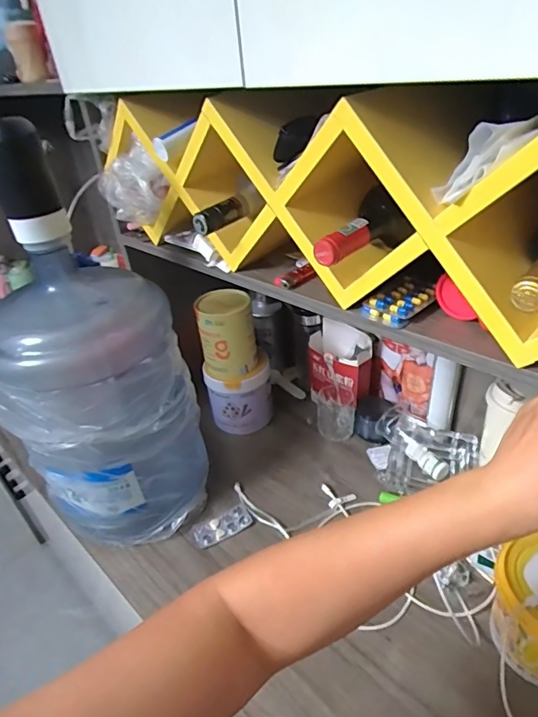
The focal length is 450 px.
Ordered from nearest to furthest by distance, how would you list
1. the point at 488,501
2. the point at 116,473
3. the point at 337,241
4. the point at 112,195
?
the point at 488,501
the point at 337,241
the point at 116,473
the point at 112,195

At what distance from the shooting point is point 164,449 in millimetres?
654

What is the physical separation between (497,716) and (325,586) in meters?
0.387

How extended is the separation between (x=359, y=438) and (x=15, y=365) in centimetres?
59.1

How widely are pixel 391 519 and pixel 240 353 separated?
0.542 meters

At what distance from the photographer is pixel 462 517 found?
0.951 feet

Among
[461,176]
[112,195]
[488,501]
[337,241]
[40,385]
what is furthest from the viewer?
[112,195]

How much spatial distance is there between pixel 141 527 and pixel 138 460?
0.473 ft

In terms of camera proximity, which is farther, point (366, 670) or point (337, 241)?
point (366, 670)

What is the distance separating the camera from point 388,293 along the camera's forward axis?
502 mm

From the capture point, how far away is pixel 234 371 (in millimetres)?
829

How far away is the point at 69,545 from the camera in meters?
1.752

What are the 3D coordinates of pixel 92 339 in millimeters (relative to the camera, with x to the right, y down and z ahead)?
(-212, -23, 546)

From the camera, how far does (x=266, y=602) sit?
293 millimetres

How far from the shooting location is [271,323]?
3.223 ft

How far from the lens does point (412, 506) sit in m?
0.311

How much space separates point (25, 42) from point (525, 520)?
3.135 feet

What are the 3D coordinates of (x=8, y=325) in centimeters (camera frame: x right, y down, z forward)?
(-32.3, -4.1, 56.1)

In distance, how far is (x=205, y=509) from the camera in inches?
30.07

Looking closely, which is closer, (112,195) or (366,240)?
(366,240)

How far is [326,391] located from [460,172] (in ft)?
1.836

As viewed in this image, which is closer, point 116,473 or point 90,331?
point 90,331

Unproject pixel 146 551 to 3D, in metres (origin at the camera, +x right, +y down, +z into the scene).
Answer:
(-0.194, 0.306, 0.718)
